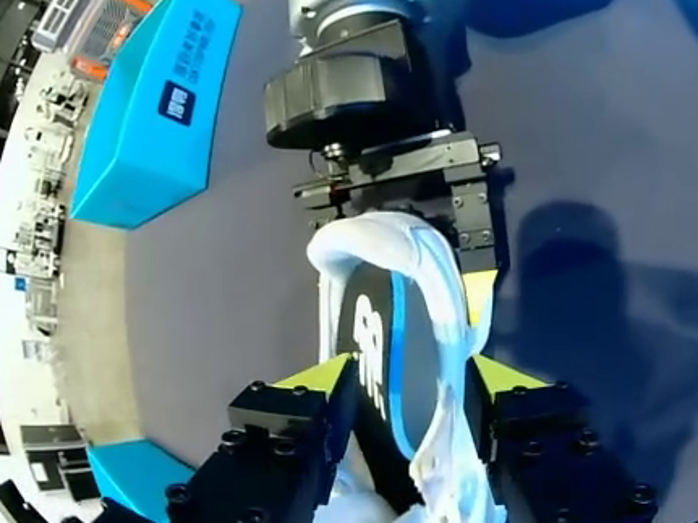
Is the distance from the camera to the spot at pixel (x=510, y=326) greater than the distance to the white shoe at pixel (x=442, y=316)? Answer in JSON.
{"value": true}
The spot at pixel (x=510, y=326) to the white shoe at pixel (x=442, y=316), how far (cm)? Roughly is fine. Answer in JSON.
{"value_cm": 9}
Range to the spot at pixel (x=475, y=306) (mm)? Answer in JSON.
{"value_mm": 181}
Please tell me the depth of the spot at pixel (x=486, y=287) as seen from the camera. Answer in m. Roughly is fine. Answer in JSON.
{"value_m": 0.18}
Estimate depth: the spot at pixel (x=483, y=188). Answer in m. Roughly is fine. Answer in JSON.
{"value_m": 0.17}
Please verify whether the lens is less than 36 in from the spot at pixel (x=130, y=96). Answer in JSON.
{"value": true}
